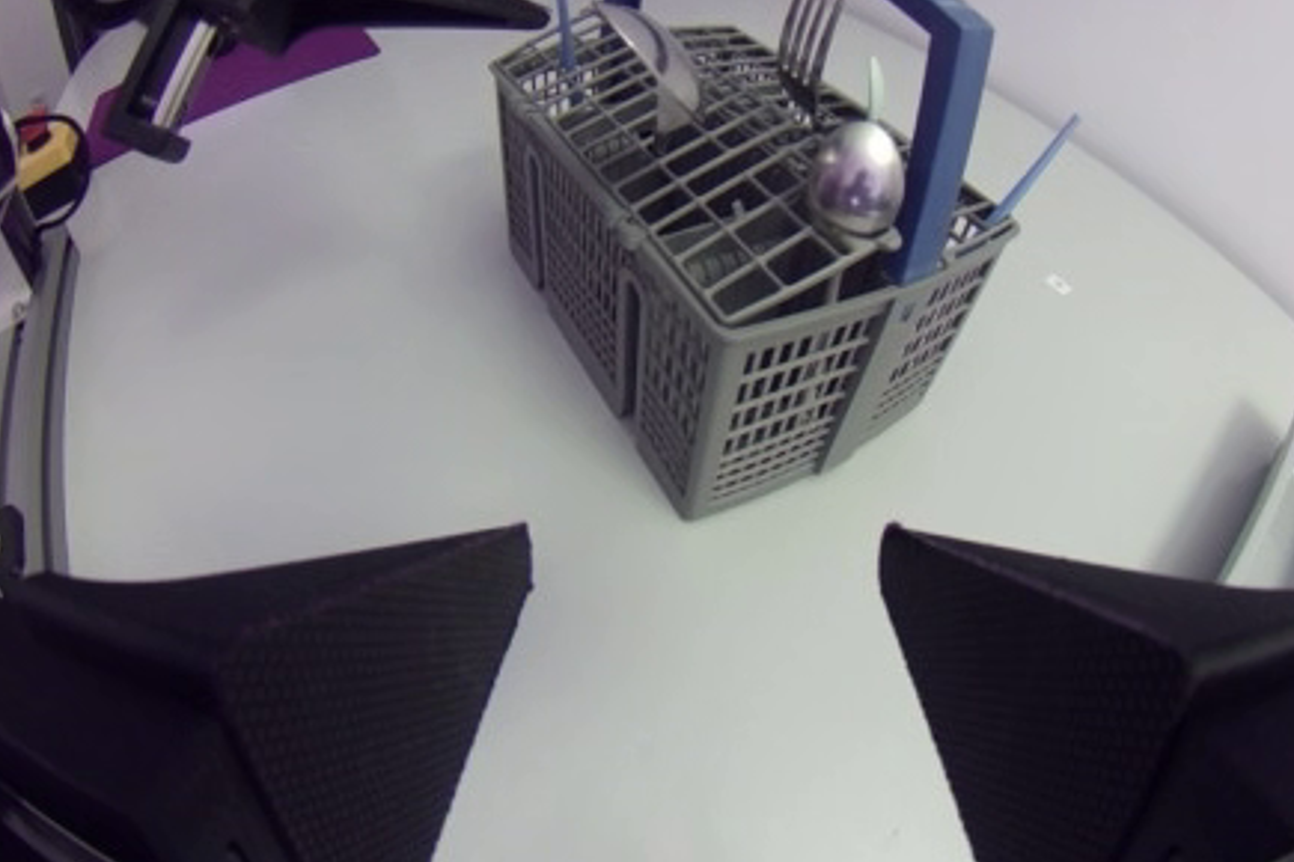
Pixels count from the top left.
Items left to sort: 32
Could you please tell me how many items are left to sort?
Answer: 32 items
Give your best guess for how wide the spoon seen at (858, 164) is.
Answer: Probably around 2.9 cm.
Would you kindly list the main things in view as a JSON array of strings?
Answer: ["cutlery basket", "fork", "spoon", "black gripper fingers", "black mechanical part", "white surface"]
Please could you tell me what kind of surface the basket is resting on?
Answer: It is resting on a smooth, white surface.
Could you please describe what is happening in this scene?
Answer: A grey plastic cutlery basket with a blue handle stands on a white surface, holding a fork and other metal cutlery. Two black textured gripper fingers reach in from the bottom of the view, open and holding nothing. Another black mechanical part is visible at the upper left, near a purple area.
